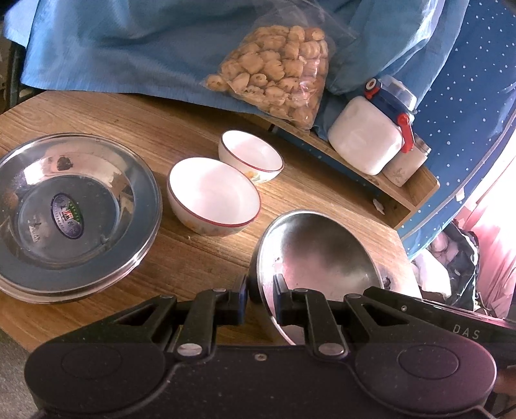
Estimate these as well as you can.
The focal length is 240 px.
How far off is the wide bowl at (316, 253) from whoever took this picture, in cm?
Estimated at 20.6 centimetres.
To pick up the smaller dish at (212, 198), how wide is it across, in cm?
The smaller dish at (212, 198): about 8.2 centimetres.
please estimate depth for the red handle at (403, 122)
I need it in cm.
It's roughly 28.4 centimetres from the lens.
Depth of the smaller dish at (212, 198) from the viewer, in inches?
Close to 9.1 inches.
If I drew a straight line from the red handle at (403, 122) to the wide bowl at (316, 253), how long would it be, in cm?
Close to 24.6 centimetres.
